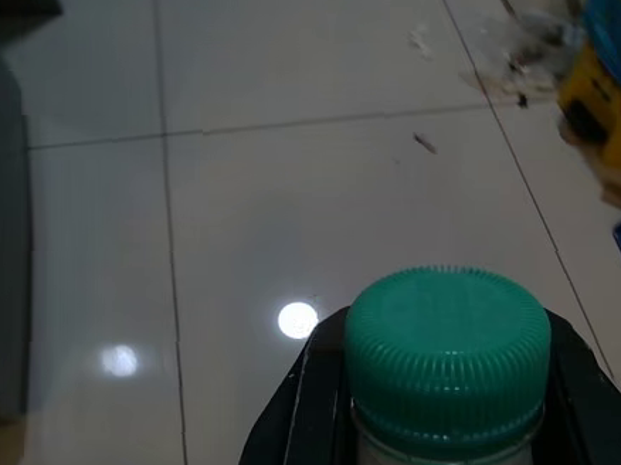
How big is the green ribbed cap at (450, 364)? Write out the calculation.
True span ≈ 2.4 cm
Endpoints: (346, 364), (547, 364)
Span in the image = 547 - 346 = 201 px
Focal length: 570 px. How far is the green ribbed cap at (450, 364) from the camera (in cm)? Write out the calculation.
Distance from the camera = focal length · true span / span in the image = 570 · 2.4 / 201 = 6.8 cm
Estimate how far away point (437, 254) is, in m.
0.79
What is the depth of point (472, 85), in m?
0.95
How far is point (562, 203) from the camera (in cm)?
86.3
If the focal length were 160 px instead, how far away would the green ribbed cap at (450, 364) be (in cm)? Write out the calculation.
Distance from the camera = focal length · true span / span in the image = 160 · 2.4 / 201 = 1.9 cm
